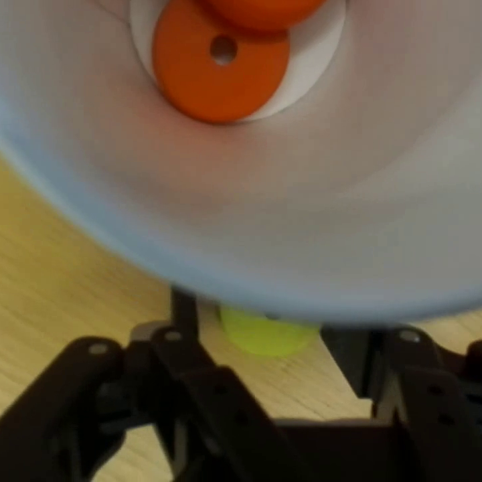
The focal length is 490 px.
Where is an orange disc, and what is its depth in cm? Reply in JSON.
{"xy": [221, 62], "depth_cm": 13.1}
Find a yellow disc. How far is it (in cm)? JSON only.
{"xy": [266, 337], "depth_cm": 16.9}
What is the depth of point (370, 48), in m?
0.119
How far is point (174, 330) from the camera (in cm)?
12.6
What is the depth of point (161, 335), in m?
0.125
